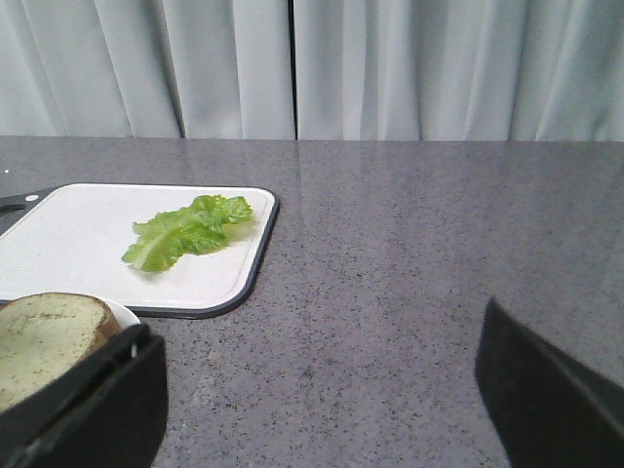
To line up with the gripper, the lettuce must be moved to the right in this image.
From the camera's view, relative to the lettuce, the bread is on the left.
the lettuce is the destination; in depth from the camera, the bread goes farther
